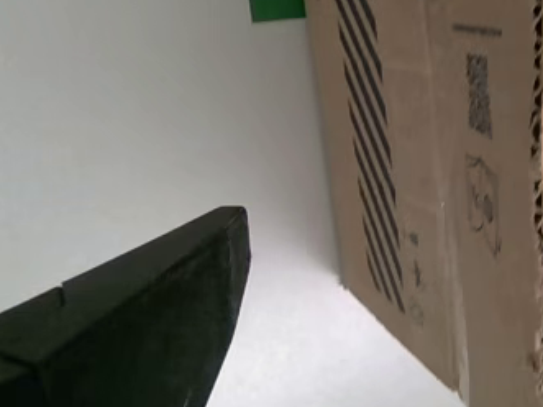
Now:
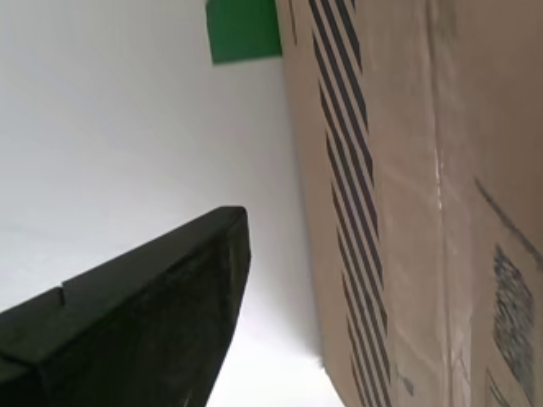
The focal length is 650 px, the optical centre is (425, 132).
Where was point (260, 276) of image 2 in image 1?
[288, 202]
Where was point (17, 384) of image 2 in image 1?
on the gripper
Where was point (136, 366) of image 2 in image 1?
on the gripper
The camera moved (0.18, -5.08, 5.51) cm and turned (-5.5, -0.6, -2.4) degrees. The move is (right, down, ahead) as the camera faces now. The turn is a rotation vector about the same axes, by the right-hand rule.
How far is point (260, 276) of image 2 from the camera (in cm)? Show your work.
Same point in image 1: (288, 202)
Lens distortion: small
Corrected for the turn = (288, 202) rotated by (5.5, 0.6, 2.4) degrees = (294, 134)
Parallax in y = 134 - 276 = -142 px
Pixels from centre = 134 - 132 = 2 px
Depth = (focal length * move down - pixels from centre * move ahead) / parallax = (650 * (-5.08) - 2 * 5.51) / (-142) = (-3302 - 11.02) / (-142) = -3313.02 / (-142) = 23.3 cm
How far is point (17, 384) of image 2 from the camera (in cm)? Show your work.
Same point in image 1: it moves with the camera, so can't triangulate
Depth by eye ~ 5.5 cm
